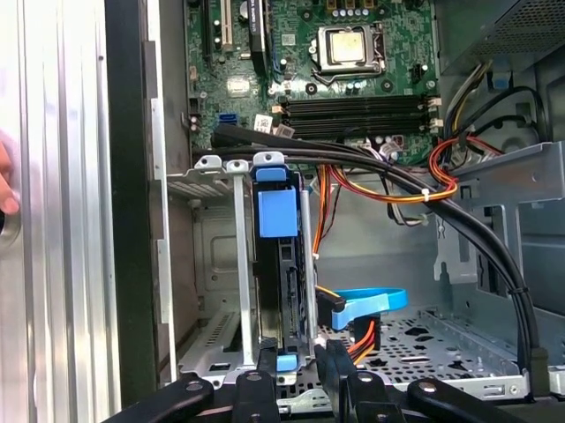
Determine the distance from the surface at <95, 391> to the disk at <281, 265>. Around 28.0 cm
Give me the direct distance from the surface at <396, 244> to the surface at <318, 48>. Around 20.9 cm
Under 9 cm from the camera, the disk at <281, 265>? Nope
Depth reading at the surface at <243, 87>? Around 33.8 cm
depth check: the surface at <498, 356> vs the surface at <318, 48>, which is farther The surface at <318, 48>
